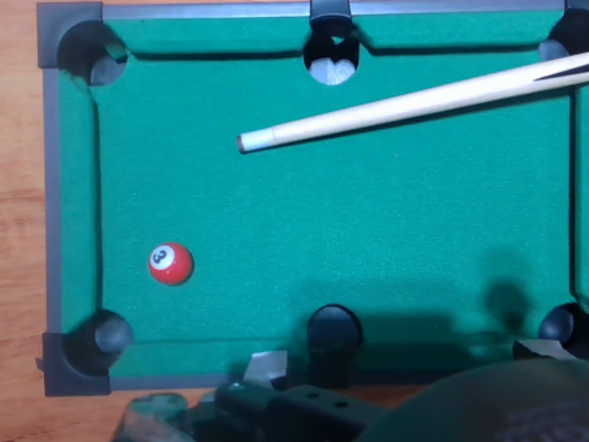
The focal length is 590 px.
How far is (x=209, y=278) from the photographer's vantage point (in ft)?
1.220

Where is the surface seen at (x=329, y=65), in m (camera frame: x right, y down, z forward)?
(0.022, -0.101, 0.383)

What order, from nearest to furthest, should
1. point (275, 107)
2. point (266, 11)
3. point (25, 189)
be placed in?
point (266, 11), point (275, 107), point (25, 189)

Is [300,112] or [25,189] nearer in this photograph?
[300,112]

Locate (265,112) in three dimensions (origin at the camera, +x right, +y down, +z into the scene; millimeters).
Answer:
(-18, -68, 370)

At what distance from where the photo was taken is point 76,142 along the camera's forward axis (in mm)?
354

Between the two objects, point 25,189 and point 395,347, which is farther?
point 25,189

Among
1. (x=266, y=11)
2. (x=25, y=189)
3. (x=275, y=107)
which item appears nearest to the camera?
(x=266, y=11)

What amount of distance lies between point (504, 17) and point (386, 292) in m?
0.179

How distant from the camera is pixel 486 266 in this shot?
1.221 feet

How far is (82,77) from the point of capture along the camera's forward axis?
37.4 centimetres

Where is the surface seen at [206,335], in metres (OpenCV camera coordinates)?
(-0.056, 0.073, 0.373)

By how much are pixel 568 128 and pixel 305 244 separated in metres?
0.178

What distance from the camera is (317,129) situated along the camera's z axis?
36.0 centimetres

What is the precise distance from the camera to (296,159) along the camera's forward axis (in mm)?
370

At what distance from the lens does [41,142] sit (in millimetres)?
426

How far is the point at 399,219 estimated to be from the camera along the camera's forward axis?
37.2 cm

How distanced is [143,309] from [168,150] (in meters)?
0.101

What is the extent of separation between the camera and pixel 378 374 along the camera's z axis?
1.171 ft

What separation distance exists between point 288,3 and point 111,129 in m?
0.134

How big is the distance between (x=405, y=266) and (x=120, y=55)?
22.7 centimetres

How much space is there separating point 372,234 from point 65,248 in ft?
0.615

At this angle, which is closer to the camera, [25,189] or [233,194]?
[233,194]
